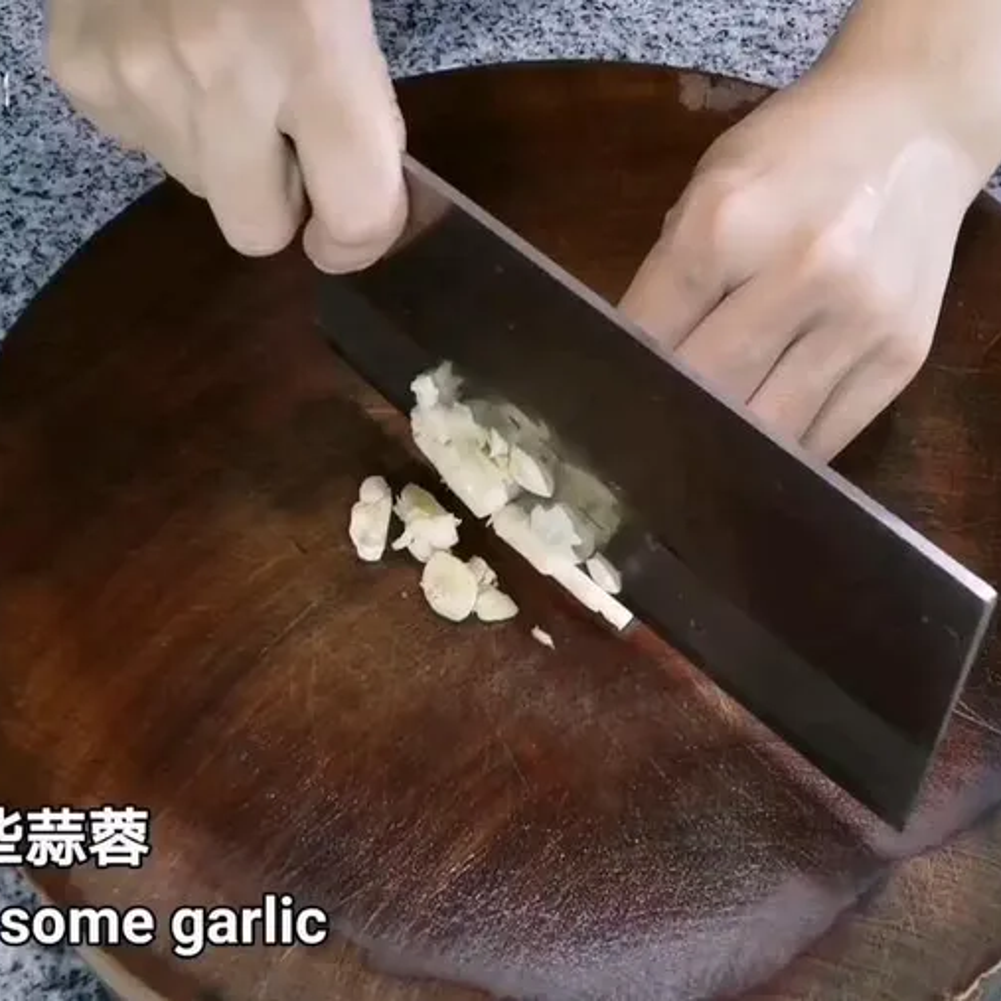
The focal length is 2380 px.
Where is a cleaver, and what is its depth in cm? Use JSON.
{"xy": [686, 500], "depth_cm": 57.8}
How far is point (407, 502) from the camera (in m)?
0.623
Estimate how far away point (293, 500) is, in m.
0.624
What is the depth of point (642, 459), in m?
0.581
